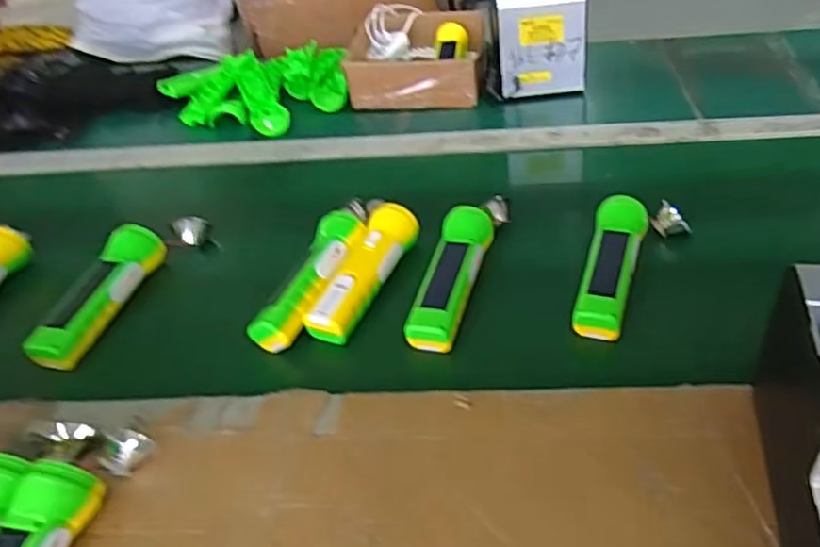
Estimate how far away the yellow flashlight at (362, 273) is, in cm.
65.4
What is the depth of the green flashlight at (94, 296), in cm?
64.8
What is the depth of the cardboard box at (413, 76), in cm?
99.6
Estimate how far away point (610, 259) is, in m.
0.61
